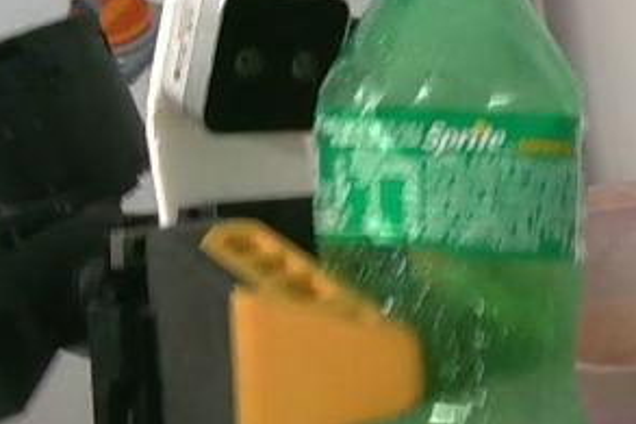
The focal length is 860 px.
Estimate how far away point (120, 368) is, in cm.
21.0
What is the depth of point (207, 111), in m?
0.227
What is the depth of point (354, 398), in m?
0.173
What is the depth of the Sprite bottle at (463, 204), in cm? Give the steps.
Real span ≈ 5.9 cm
Opposite edges: (315, 204), (580, 204)
Span in pixels = 580 − 315 = 265 px
Distance = focal length × real span ÷ span in pixels = 860 × 5.9 ÷ 265 = 19.1 cm
